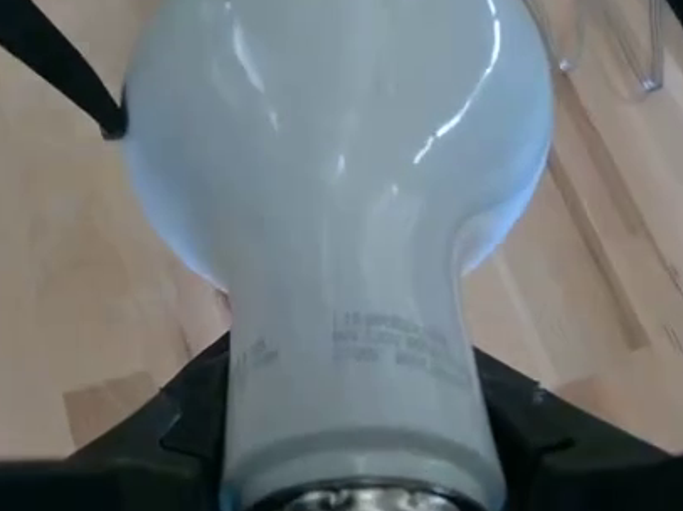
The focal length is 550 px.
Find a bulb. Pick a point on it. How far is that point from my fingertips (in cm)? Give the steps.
Where the fingertips would meet: at (340, 344), depth ≈ 10.9 cm
Bulb: at (342, 96), depth ≈ 8.6 cm
Ahead = object depth - fingertip depth = 8.6 - 10.9 = -2.3 cm
Right of the fingertips ≈ -0.2 cm
Down from the fingertips ≈ -4.3 cm
Total distance = √(ahead² + right² + down²) = √((-2.3)² + (-0.2)² + (-4.3)²) = 4.9 cm
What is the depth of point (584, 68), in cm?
37.9
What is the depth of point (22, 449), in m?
0.268
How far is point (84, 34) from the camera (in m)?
0.332
